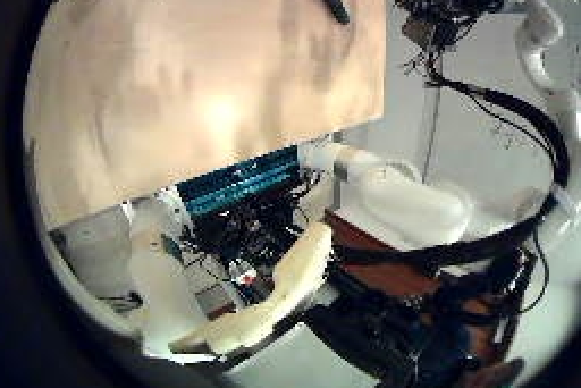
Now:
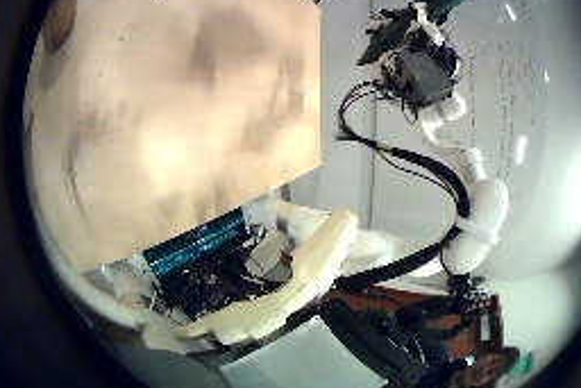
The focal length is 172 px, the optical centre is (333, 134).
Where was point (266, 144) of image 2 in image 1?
[324, 84]
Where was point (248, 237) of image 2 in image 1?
[300, 182]
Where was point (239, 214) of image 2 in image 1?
[293, 155]
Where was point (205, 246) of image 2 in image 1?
[250, 187]
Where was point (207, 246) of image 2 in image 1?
[253, 188]
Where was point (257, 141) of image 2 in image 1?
[314, 80]
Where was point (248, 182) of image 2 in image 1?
[306, 120]
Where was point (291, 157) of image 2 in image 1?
[351, 102]
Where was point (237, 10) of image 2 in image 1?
out of view
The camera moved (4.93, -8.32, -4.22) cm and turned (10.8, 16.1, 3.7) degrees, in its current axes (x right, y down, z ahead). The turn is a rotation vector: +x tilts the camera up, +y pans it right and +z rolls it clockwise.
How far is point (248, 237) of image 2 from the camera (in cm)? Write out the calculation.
Match in image 1: (300, 182)
Lens distortion: too large to triangulate
Depth by eye ≈ 47.9 cm
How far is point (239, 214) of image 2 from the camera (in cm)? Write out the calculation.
Match in image 1: (293, 155)
Lens distortion: too large to triangulate
Depth by eye ≈ 46.1 cm
